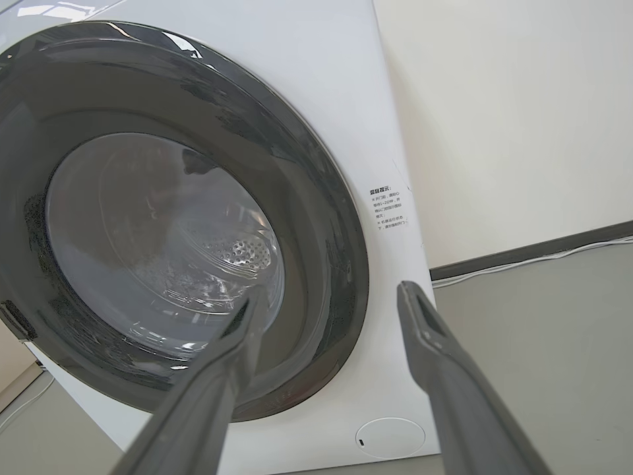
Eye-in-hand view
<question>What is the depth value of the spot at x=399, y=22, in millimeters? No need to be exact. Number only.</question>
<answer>527</answer>
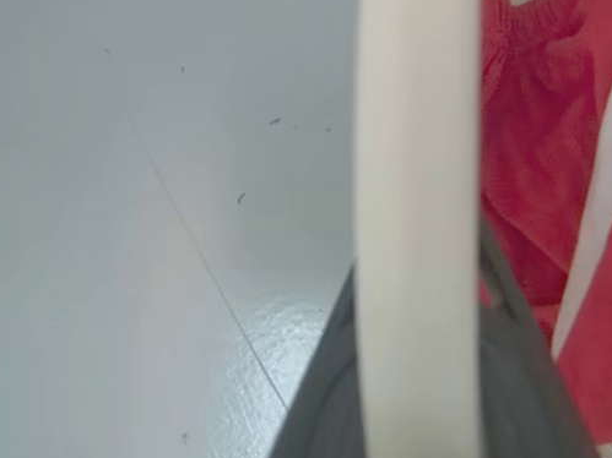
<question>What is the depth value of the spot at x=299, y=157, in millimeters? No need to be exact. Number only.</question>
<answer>245</answer>
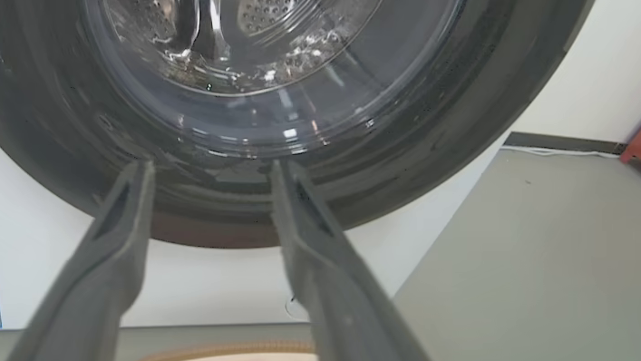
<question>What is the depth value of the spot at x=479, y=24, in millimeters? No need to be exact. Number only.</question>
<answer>372</answer>
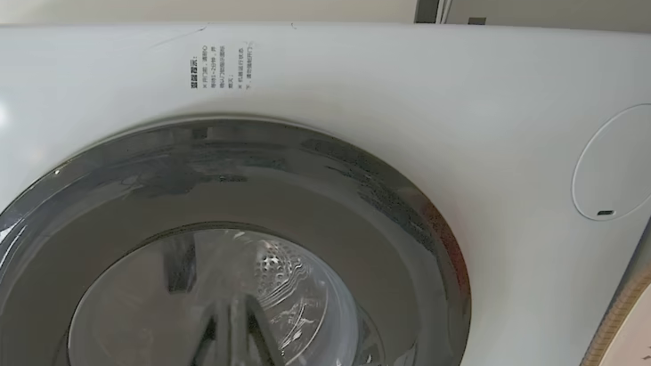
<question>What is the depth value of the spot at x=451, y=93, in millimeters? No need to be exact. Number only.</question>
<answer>371</answer>
